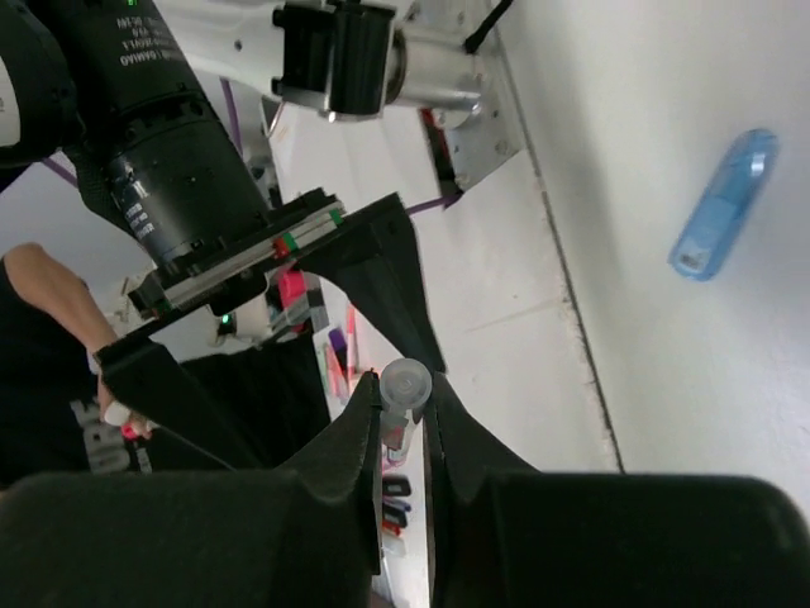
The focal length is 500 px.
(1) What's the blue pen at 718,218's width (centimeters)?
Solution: It measures about 2.5 centimeters.
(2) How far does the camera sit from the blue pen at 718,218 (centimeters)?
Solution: Its depth is about 27.4 centimeters.
